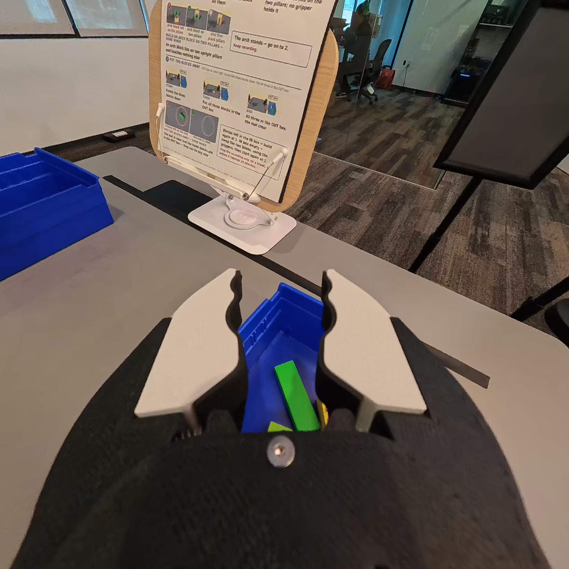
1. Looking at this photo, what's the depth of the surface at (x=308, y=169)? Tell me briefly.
Looks like 245.5cm.
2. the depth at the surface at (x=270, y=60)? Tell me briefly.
Maybe 31.9cm.
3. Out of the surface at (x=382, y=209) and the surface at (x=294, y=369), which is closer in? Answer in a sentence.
That would be the surface at (x=294, y=369).
